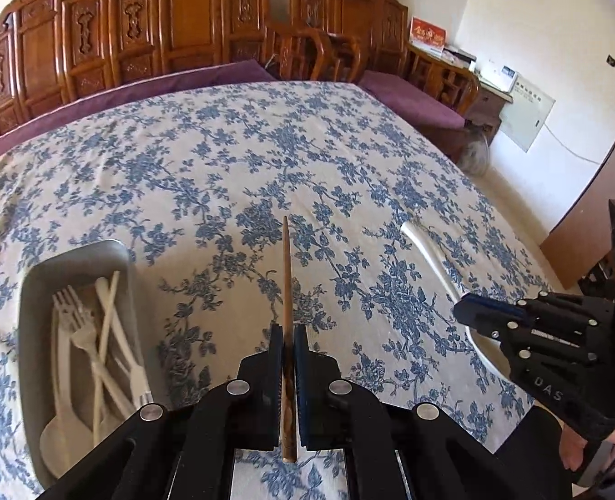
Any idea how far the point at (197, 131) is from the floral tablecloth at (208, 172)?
13 centimetres or so.
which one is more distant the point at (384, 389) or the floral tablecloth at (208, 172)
The farther one is the floral tablecloth at (208, 172).
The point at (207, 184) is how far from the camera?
It's about 33 centimetres away.
